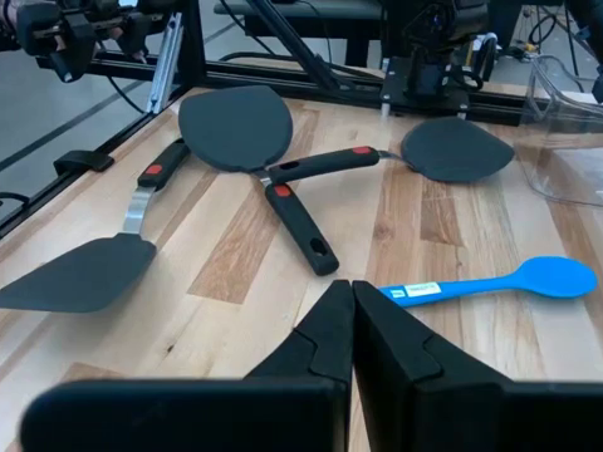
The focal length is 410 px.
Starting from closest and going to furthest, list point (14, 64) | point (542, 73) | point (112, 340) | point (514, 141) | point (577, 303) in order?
point (112, 340)
point (577, 303)
point (542, 73)
point (514, 141)
point (14, 64)

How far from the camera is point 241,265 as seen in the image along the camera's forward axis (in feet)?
1.13

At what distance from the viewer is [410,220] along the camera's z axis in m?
0.40

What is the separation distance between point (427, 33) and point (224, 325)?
17.80 inches

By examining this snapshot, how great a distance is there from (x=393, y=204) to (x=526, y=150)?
8.17 inches

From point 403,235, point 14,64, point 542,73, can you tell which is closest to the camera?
point 403,235

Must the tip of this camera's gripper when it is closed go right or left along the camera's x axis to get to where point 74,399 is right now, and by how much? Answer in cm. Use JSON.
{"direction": "left", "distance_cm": 3.3}

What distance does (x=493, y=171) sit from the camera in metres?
0.44

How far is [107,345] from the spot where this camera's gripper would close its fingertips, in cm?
23.5

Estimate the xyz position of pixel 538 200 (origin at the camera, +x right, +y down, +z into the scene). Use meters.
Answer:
(0.254, -0.028, 0.428)

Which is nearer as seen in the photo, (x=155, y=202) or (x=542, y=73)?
(x=155, y=202)

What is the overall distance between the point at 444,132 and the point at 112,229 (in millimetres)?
388

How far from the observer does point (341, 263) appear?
0.35 meters

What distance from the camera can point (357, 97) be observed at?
0.60 meters

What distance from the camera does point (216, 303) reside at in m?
0.31

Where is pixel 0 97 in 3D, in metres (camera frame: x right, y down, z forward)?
(-1.920, -0.823, 2.654)

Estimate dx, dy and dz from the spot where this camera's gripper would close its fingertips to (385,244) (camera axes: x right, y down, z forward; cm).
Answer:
(6.2, -0.3, 26.1)

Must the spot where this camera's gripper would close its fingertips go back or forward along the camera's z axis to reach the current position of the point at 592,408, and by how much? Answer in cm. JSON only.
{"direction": "back", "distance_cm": 7.5}

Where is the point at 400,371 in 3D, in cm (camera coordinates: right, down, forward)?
(1.5, 2.2, 6.1)

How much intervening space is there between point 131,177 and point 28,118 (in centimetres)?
250.2

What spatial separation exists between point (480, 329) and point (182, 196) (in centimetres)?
30.3

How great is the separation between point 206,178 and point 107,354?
0.22 meters

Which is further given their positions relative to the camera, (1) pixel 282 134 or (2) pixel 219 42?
(2) pixel 219 42

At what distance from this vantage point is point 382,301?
0.09 metres

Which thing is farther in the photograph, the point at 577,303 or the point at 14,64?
the point at 14,64

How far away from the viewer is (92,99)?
8.811 ft

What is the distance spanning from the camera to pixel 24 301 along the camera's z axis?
258 millimetres
